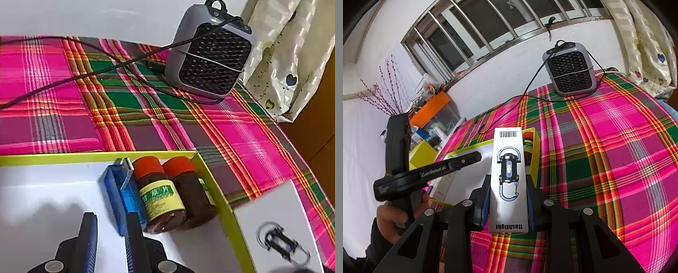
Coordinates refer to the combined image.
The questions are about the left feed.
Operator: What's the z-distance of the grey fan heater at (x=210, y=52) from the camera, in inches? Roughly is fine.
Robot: approximately 13 inches
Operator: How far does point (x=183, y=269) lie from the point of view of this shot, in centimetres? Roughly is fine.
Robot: approximately 8 centimetres
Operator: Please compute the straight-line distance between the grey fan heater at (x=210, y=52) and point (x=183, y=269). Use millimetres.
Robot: approximately 300 millimetres
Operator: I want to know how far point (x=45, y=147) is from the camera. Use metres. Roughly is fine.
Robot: approximately 0.19 metres
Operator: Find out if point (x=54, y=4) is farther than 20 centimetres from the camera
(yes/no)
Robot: yes
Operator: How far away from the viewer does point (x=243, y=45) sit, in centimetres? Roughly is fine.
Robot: approximately 32 centimetres
